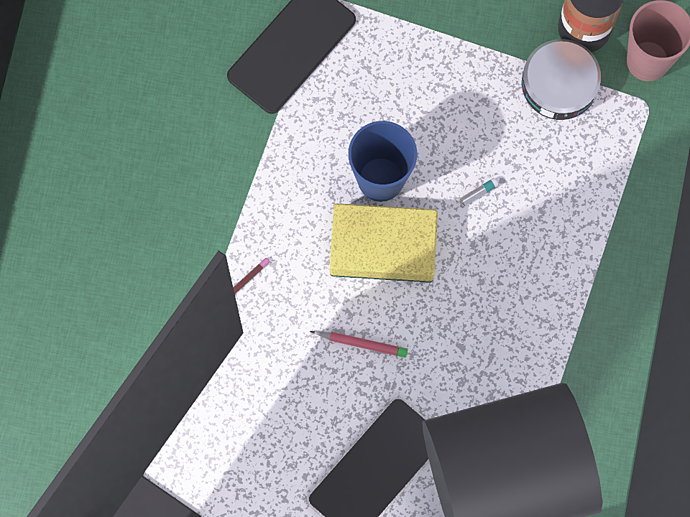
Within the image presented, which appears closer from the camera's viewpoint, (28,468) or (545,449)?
(545,449)

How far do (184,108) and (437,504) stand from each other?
1.699 feet

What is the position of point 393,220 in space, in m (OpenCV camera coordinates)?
(0.052, -0.041, 2.292)

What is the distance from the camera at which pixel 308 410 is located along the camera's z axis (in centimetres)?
228.4

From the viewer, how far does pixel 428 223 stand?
2291 millimetres

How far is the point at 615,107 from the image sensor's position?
7.749ft

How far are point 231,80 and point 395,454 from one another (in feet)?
1.488

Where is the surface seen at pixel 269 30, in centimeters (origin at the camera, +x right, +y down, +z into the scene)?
(-8.4, -25.4, 237.3)

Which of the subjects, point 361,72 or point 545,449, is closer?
point 545,449

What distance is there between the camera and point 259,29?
7.816ft

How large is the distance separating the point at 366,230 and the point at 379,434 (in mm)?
219

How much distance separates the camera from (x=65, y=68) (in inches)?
93.36

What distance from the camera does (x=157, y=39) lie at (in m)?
2.380

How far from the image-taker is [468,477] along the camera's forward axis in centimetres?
163.3

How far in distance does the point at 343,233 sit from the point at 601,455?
1.190 ft

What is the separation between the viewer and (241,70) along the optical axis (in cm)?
236.2
